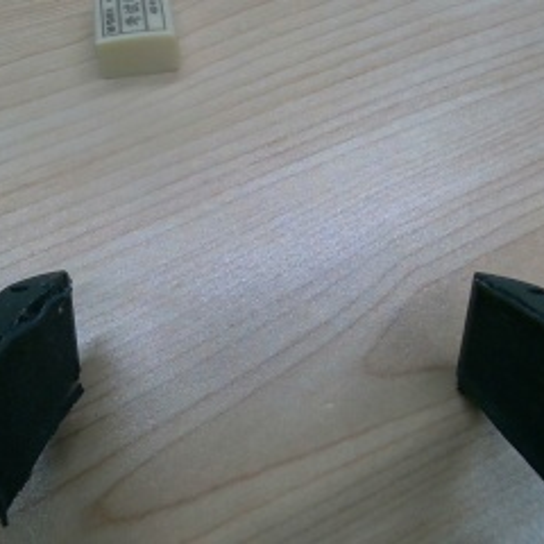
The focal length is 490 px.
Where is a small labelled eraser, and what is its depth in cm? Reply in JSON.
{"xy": [137, 48], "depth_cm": 13.6}
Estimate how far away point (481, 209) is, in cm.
12.2
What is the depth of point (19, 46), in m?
0.151
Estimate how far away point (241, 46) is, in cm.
15.1
